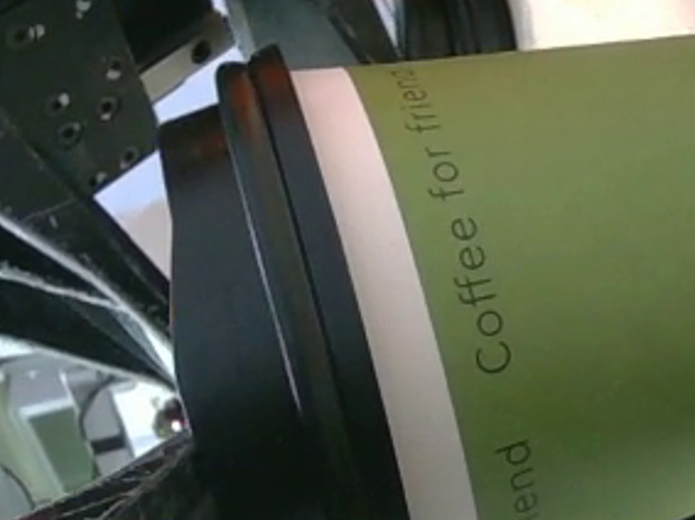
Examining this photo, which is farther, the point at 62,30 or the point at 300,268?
the point at 62,30

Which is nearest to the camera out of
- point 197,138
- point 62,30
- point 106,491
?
point 106,491

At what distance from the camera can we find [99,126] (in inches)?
9.58

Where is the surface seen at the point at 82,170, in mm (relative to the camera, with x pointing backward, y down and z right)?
(-247, -19, -55)

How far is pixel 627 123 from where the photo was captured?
133 mm

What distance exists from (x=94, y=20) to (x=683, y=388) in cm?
15.2

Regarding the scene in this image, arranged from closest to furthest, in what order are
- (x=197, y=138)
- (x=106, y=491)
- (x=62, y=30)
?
1. (x=106, y=491)
2. (x=197, y=138)
3. (x=62, y=30)

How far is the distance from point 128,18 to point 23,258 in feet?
0.218

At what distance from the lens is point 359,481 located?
0.120 m

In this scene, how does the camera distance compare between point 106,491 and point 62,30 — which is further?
point 62,30

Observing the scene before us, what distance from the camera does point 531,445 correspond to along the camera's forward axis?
12.3 cm

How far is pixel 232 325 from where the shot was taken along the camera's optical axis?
0.122 m

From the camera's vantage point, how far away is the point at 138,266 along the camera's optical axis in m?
0.193

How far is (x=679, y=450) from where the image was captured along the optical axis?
0.424 feet

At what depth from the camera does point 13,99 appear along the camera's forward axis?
22.7cm

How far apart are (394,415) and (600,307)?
2.7 centimetres

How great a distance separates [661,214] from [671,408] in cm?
2.4

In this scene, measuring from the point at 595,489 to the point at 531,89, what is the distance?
52mm

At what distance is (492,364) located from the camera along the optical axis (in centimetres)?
12.1

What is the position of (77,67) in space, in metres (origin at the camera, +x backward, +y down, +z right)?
(-0.232, -0.039, -0.053)

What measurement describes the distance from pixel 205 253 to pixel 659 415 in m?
0.057

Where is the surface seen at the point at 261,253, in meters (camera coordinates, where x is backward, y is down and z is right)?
(-0.122, -0.001, -0.009)
